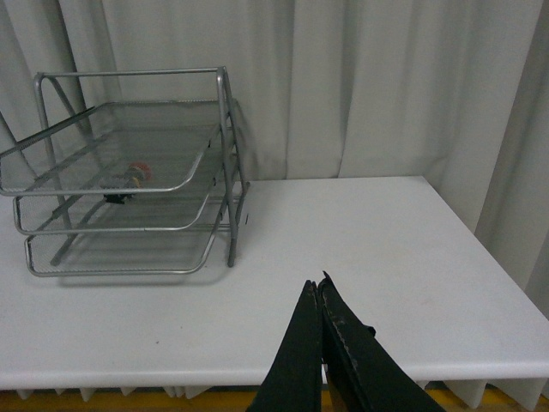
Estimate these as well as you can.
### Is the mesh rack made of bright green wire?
No, the mesh rack is silver-grey.

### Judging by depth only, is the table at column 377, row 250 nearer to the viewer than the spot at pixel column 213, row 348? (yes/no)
No

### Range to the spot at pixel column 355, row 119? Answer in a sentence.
Relative to the camera, the spot at pixel column 355, row 119 sits at a depth of 68.1 cm.

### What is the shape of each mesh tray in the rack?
Each tray is a shallow rectangle with rounded front corners.

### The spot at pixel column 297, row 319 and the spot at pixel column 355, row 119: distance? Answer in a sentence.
Going straight from the spot at pixel column 297, row 319 to the spot at pixel column 355, row 119 covers 65.4 cm.

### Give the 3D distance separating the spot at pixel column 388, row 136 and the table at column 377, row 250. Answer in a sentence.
The direct distance between the spot at pixel column 388, row 136 and the table at column 377, row 250 works out to 27.7 cm.

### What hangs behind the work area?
Pale, pleated curtains.

